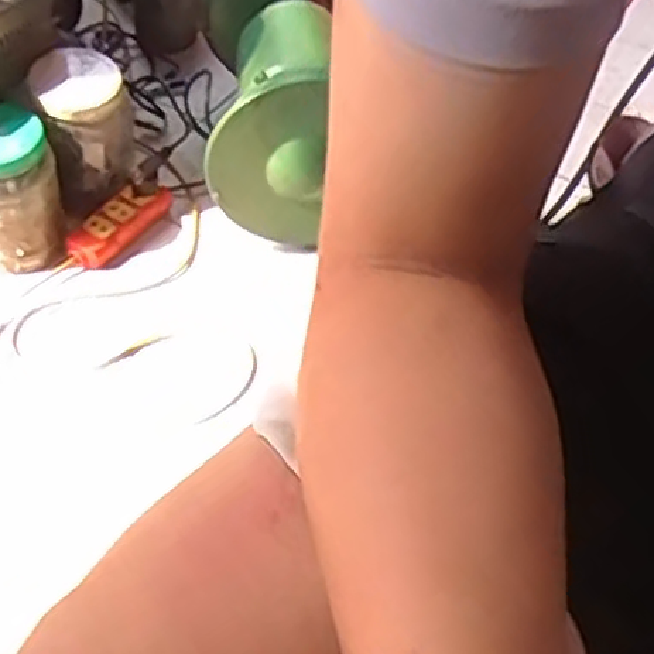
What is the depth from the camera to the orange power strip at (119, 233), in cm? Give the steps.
Opposite edges: (74, 264), (164, 187)
Real size across the view ≈ 15.5 cm
Apparent size = √((164 - 74)² + (264 - 187)²) = 118 px
Focal length ≈ 880 px
Depth = focal length × real size / apparent size = 880 × 15.5 / 118 = 115.6 cm
